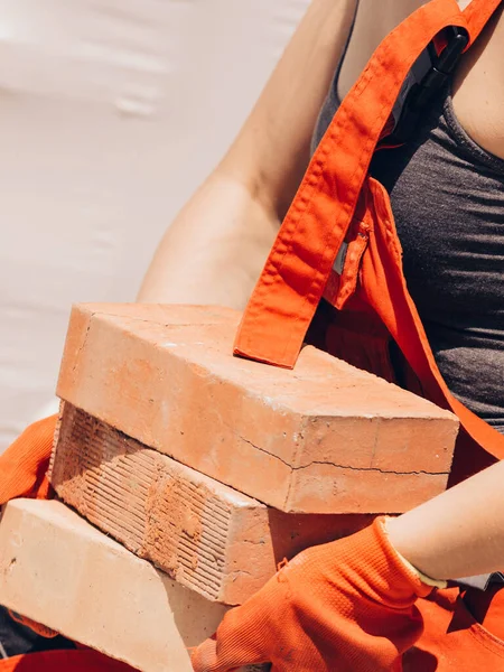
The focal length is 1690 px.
Q1. Straight-line distance, the surface at (384, 204) to the black buckle on strap near (426, 84) in metres?
A1. 0.090

Q2. What's the depth to the orange work glove near (326, 612) in metres?
A2. 1.125

Q3. Estimate the distance from the camera to the black buckle on strap. Answer in metres.
A3. 1.203

Q4. Less than 0.8 m between the lens and the surface at (342, 524)?
A4. no

Q5. What depth does the camera see the surface at (352, 276) at in metres?
A5. 1.245

Q6. The surface at (384, 204) — depth in metres?
A6. 1.216

